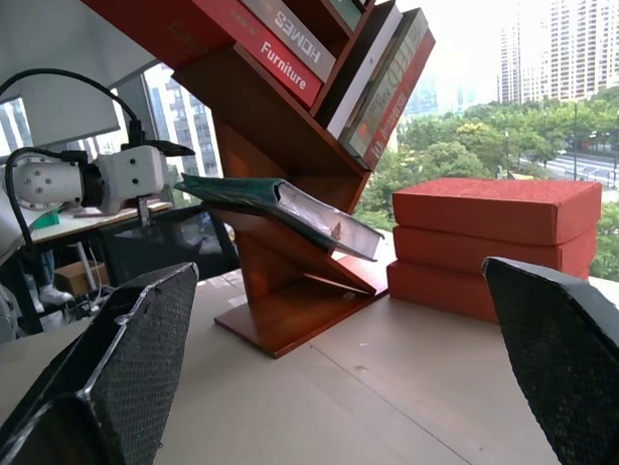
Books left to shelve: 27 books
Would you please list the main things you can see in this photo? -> Wooden bookshelf, books, red boxes, robot arm, table, gripper fingers, window, trees, buildings
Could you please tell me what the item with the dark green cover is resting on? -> It is resting on a slanted shelf of the brown wooden bookshelf.
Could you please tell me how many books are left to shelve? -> 27 books
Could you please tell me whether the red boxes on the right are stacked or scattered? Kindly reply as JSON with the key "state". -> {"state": "stacked"}
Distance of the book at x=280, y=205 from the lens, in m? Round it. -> 0.36 m
